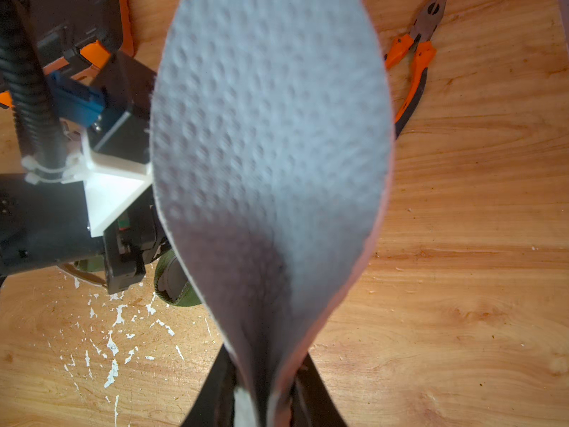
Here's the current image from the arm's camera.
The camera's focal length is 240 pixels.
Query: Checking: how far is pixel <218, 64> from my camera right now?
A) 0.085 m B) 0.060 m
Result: B)
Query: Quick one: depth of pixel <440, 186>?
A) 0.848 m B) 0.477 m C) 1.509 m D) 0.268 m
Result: D)
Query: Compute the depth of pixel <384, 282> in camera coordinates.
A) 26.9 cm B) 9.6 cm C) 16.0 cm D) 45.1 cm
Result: A)
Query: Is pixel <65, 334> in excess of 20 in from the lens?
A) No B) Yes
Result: A)
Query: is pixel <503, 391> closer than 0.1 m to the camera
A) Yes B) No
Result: B)
